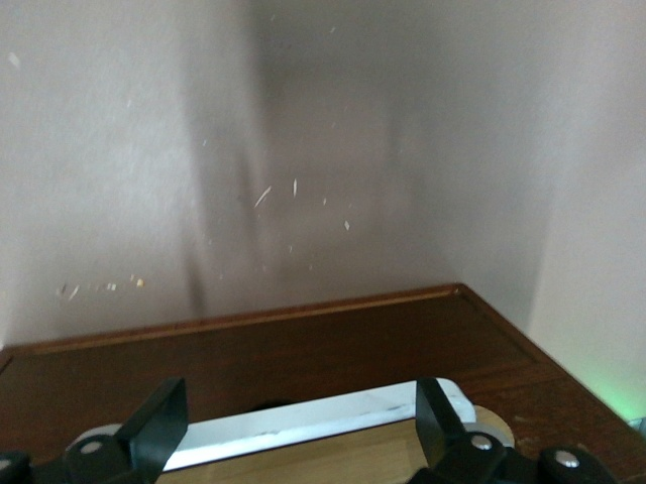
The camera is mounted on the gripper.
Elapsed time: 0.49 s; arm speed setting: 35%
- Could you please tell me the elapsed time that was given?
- The elapsed time given is 0.49 s.
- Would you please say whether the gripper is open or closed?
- The gripper is open, with its two jaws spread well apart.
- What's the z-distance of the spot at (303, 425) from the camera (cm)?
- Approximately 16.5 cm.
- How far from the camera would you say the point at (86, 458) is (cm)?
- 10.2 cm or so.
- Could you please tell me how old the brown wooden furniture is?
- Sorry, the photo can't show that.
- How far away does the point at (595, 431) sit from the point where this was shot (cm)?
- That's 19.2 cm.
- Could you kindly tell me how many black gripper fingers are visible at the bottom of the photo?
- There are two black gripper fingers visible.
